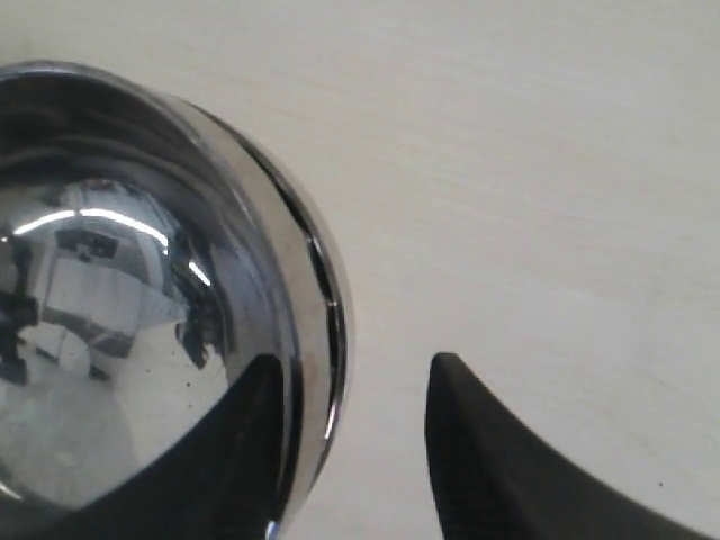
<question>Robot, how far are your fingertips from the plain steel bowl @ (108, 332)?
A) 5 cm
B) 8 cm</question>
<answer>B) 8 cm</answer>
